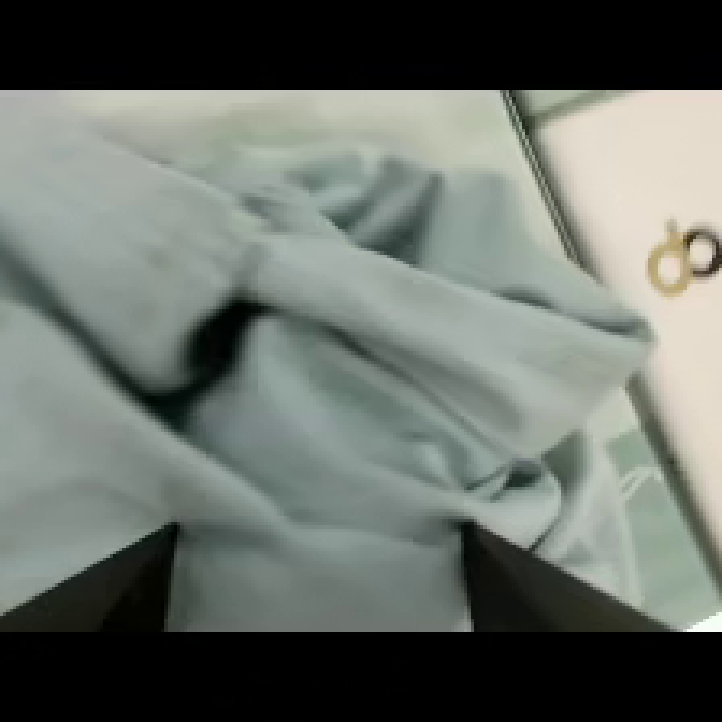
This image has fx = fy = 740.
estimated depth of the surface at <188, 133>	25.9 centimeters
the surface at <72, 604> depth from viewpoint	14.0 centimeters
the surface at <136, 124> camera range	25.6 centimeters
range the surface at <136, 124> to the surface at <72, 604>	17.8 centimeters
